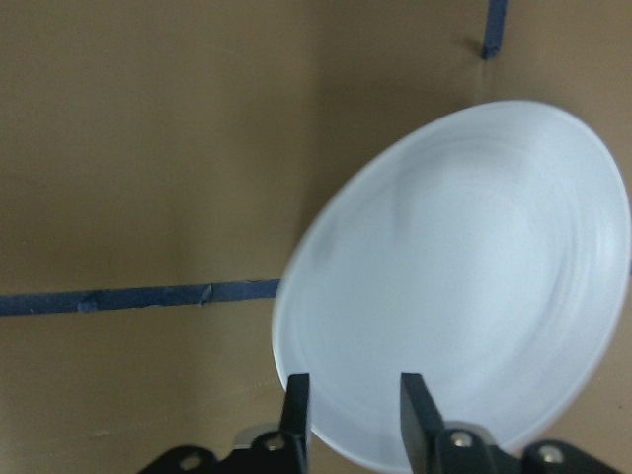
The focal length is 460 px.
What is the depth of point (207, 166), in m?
0.200
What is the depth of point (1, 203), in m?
0.183
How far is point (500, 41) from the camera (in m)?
0.219
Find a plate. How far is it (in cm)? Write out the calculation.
Location: (466, 264)
Opposite edges: (317, 434), (605, 147)
Apparent size = √((605 - 317)² + (434 - 147)²) = 407 px
Actual size ≈ 20.8 cm
Depth = focal length × actual size / apparent size = 460 × 20.8 / 407 = 23.5 cm
